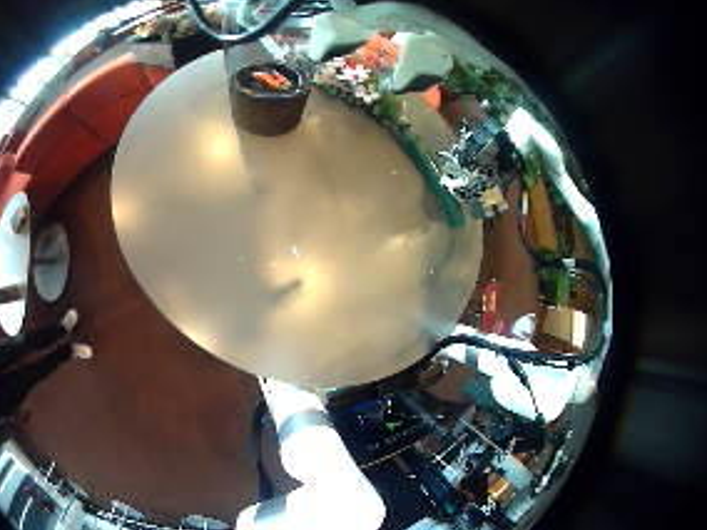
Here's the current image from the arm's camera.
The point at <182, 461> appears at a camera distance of thirty-nine centimetres.
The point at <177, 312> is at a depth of eighteen centimetres.
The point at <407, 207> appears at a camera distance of forty centimetres.
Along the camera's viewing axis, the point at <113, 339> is forty-five centimetres out.
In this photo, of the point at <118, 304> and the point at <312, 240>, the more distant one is the point at <118, 304>.
